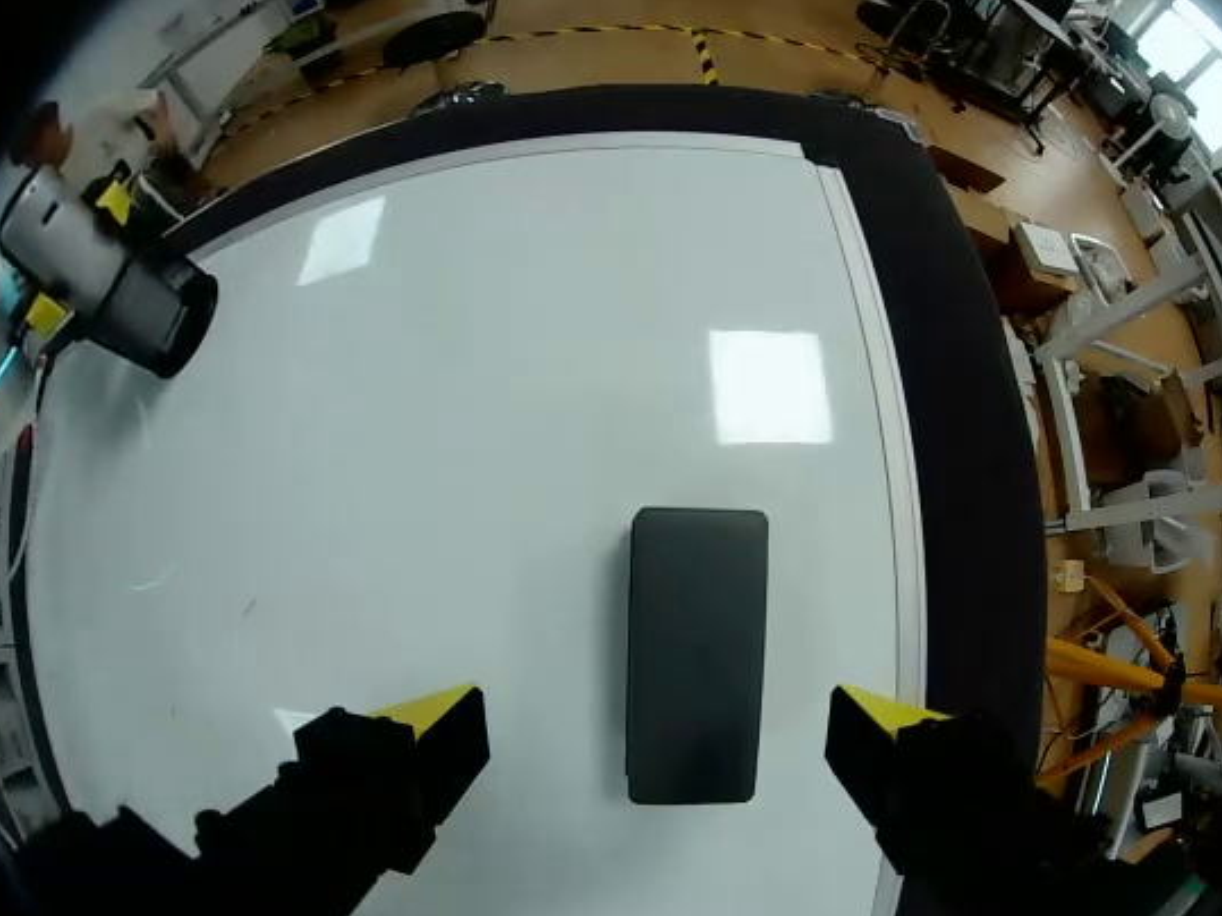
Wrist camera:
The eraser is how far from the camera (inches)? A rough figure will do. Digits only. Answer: 6
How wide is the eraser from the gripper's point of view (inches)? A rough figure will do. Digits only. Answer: 2
